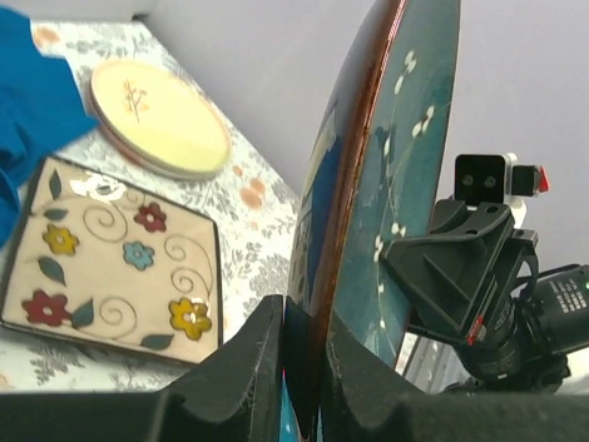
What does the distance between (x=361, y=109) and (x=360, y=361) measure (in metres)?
0.053

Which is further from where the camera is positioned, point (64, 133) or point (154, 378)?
point (64, 133)

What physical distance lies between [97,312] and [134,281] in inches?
2.31

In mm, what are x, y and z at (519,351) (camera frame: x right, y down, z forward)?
(177, 102, 376)

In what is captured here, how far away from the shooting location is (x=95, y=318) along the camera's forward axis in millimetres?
444

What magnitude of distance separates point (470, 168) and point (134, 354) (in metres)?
0.340

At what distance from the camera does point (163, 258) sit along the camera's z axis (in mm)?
543

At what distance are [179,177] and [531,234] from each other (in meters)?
0.451

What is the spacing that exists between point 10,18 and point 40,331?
0.406 meters

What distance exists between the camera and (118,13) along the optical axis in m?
0.824

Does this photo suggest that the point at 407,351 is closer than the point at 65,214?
No

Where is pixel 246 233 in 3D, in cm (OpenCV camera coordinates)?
(-6.7, 1.8, 68.4)

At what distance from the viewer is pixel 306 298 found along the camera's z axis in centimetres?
11.6

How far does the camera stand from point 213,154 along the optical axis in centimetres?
71.4

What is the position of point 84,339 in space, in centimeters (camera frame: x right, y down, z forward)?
(-18.0, 10.2, 41.7)

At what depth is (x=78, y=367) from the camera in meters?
0.418

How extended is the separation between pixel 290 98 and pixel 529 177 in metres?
0.530

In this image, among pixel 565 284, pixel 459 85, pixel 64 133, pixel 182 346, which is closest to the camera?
pixel 565 284

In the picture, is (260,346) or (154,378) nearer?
(260,346)

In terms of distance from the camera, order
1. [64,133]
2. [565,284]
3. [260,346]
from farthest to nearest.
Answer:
[64,133]
[565,284]
[260,346]

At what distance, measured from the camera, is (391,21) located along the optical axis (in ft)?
0.373

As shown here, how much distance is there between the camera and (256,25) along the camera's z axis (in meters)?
0.822

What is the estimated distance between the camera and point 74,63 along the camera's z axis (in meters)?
0.672
